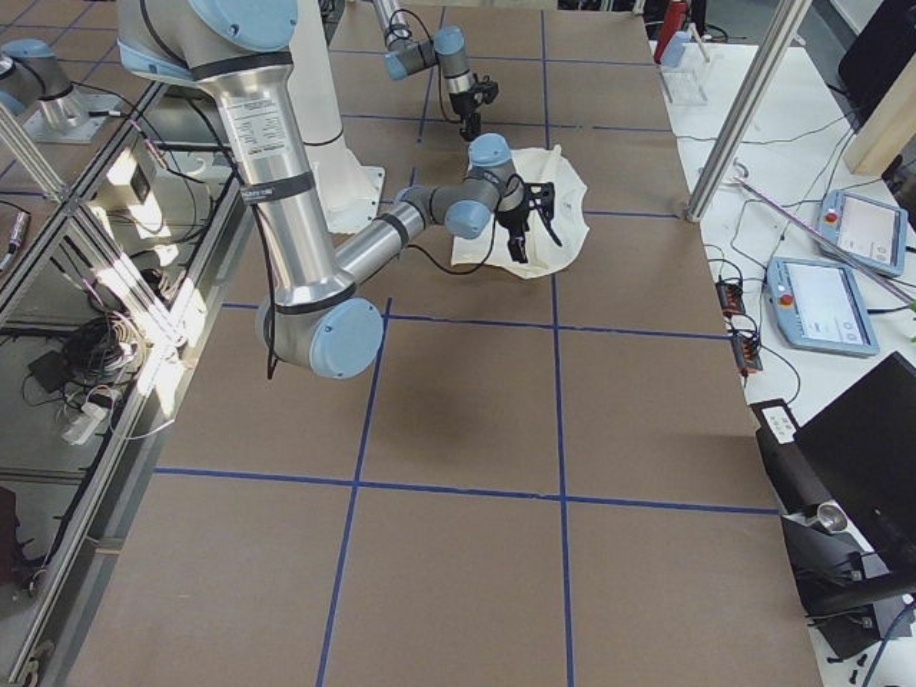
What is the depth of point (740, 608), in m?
0.896
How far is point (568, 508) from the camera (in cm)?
99.3
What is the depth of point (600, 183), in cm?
152.5
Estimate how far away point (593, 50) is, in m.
1.964
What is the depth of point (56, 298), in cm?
219.0
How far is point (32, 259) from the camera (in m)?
1.423
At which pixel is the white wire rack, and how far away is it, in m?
(684, 82), 2.007 m
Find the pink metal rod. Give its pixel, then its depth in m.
(826, 238), 1.502 m
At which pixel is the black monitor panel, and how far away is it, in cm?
(862, 440), 86.5 cm
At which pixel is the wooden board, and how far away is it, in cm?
(889, 130), 159.2 cm
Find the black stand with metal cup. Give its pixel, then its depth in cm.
(852, 598), 91.2 cm
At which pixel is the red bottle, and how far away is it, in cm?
(671, 22), 198.1 cm
